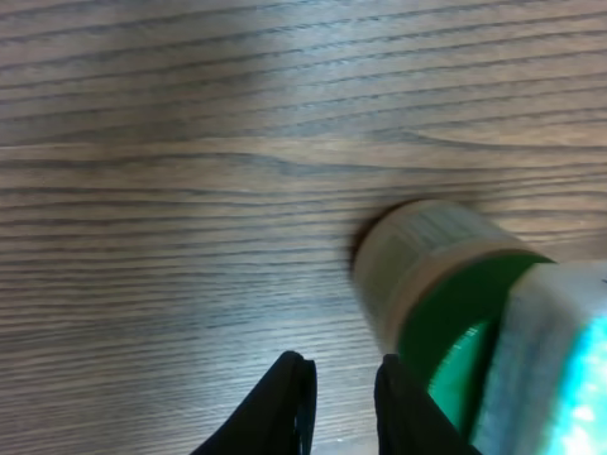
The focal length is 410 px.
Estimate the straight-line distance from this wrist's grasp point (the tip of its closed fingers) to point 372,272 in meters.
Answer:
0.07

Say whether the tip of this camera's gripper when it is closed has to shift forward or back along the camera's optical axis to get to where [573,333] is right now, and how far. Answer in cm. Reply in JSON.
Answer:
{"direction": "back", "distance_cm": 1.7}

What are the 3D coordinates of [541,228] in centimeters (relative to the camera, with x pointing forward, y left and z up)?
(18.8, -11.5, 0.0)

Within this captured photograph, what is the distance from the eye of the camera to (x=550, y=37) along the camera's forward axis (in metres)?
0.16

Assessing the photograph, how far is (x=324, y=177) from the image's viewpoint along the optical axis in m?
0.17

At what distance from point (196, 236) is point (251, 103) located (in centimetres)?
5.7

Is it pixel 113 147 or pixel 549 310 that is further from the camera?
pixel 113 147

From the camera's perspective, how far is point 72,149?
15.3cm

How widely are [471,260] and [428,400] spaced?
0.209 ft

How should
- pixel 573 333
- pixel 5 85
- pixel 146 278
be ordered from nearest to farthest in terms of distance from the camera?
pixel 573 333, pixel 5 85, pixel 146 278

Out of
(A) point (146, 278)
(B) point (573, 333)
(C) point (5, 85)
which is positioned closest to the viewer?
(B) point (573, 333)

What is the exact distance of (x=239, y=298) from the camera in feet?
0.60

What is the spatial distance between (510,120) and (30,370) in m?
0.23

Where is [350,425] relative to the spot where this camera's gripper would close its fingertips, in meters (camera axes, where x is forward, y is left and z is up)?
(0.121, -0.018, -0.071)

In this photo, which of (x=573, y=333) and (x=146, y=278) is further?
(x=146, y=278)

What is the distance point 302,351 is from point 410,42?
142 mm

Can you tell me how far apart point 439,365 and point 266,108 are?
107mm

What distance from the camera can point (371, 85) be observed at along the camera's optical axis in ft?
0.51

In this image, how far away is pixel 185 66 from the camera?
14.7cm

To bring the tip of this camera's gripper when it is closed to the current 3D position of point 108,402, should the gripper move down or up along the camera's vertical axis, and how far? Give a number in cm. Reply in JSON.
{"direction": "down", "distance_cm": 4.5}

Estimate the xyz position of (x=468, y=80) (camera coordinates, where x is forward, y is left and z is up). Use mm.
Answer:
(160, -67, 59)

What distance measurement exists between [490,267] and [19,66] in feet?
0.54

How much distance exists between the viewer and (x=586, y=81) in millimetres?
165

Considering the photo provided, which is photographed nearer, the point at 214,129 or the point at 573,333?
the point at 573,333

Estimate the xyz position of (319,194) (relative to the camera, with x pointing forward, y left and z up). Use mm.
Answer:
(169, -7, 14)

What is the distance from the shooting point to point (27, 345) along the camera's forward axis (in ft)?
0.58

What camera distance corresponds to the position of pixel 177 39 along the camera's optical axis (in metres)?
0.14
